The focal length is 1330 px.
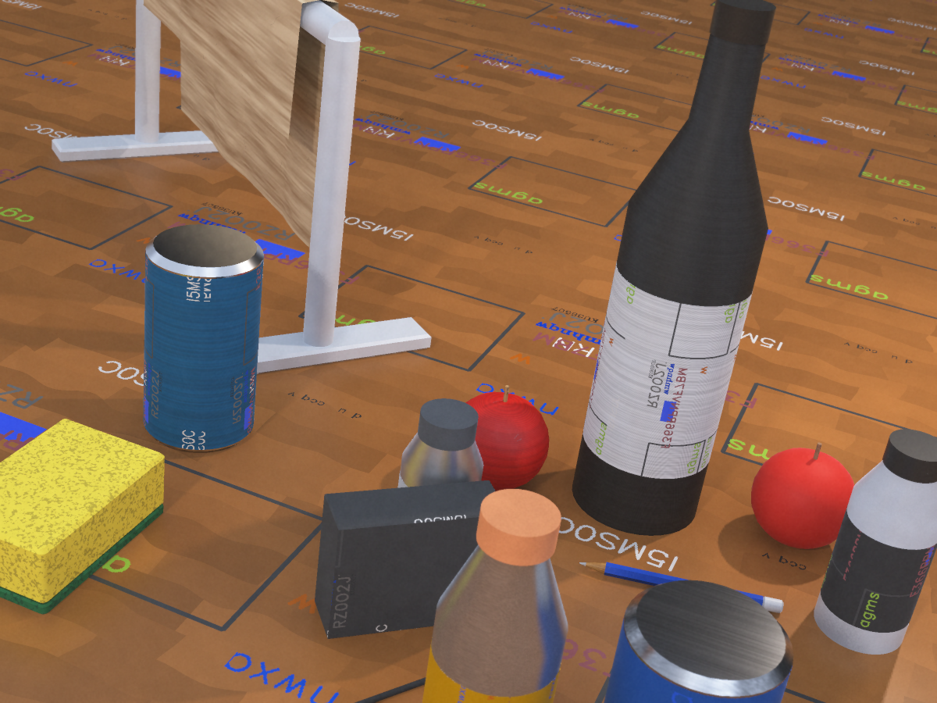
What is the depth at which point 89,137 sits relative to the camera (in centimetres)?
117.6

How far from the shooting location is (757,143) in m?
1.444

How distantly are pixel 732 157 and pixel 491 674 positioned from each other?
315mm

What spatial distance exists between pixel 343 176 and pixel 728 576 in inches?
13.40

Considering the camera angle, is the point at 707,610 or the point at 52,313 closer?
the point at 707,610

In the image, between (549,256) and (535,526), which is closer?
(535,526)

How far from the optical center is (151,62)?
45.21 inches

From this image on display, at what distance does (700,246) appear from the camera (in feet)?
2.247

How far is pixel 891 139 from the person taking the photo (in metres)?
1.520

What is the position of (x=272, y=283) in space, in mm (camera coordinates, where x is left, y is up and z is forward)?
(147, 51, 996)

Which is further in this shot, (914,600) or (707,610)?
(914,600)

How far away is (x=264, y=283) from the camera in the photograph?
995 mm

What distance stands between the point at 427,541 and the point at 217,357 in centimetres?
18.6

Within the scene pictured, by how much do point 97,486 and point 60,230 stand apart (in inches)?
15.95

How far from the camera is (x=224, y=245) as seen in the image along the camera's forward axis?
29.81 inches

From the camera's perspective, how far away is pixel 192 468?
0.773 meters

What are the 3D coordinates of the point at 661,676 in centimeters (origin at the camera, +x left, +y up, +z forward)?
(-7.1, -12.0, 49.1)
